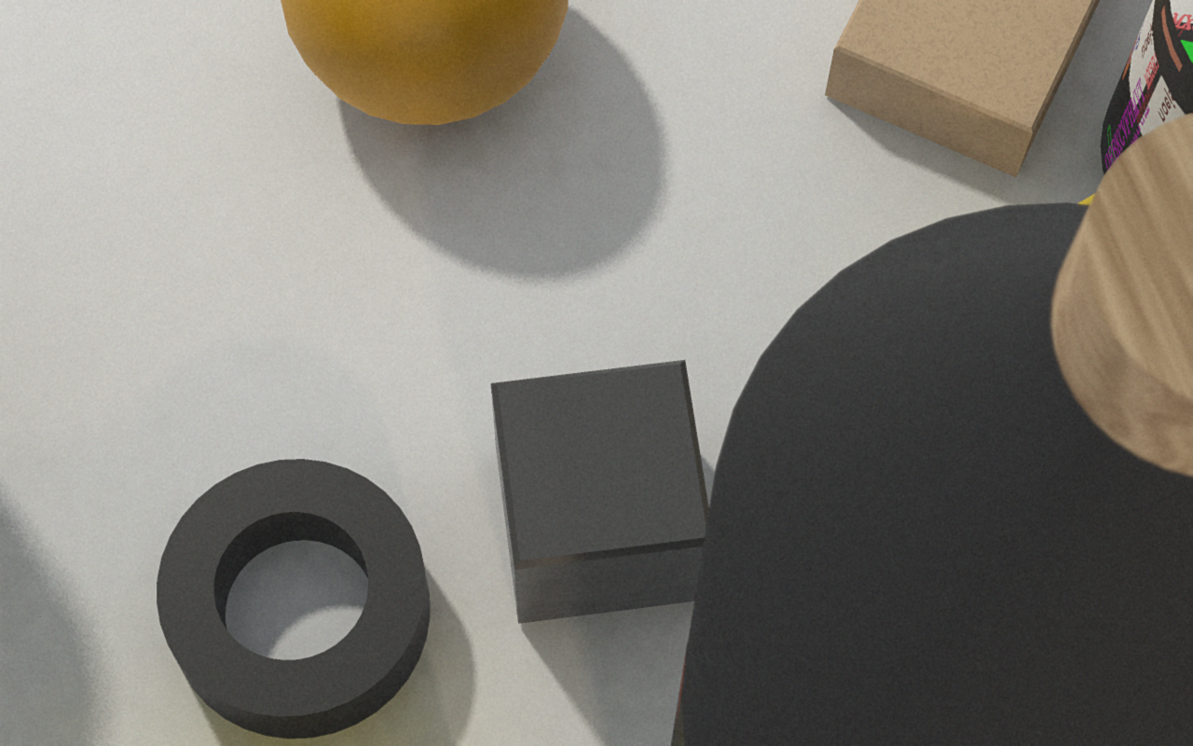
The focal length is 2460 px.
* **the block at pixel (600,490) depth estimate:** 0.495 metres.
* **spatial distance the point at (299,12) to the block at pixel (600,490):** 0.127 metres.
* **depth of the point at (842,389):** 0.272 metres.
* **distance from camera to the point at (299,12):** 0.534 metres.
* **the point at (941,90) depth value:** 0.550 metres.
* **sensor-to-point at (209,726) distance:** 0.517 metres.
